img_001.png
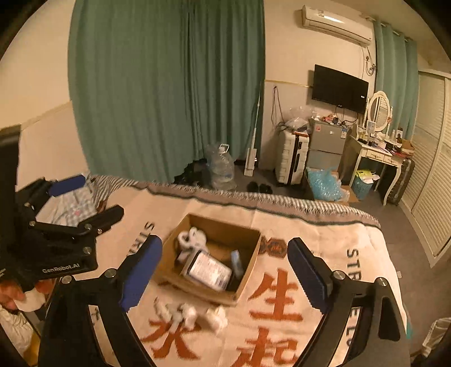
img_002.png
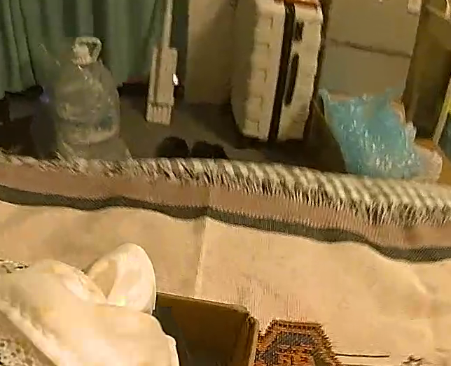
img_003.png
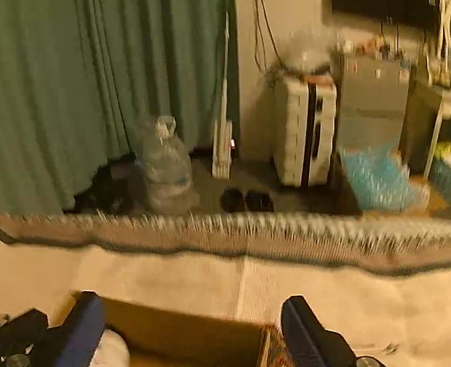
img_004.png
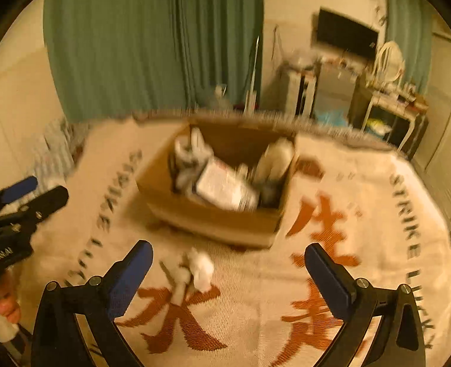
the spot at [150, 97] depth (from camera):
1387 mm
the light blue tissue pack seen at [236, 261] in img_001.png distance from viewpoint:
421 mm
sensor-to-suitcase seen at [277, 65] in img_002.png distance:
1600 mm
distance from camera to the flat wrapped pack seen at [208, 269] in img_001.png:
378 mm
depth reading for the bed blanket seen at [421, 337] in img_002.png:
369 mm
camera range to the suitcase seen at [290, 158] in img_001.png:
1698 mm
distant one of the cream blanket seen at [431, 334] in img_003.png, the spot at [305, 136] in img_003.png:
the spot at [305, 136] in img_003.png
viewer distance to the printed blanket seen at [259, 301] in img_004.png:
223 mm
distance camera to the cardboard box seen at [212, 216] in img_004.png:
230 mm
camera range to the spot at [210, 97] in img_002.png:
2112 mm
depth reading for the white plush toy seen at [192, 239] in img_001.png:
433 mm
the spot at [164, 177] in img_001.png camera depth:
1760 mm
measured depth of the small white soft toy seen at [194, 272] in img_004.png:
241 mm
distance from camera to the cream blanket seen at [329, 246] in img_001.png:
474 mm
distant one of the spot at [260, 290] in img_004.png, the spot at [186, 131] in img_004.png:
the spot at [186, 131] in img_004.png
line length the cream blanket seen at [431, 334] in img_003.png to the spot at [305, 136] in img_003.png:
1385 mm
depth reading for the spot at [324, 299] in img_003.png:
418 mm
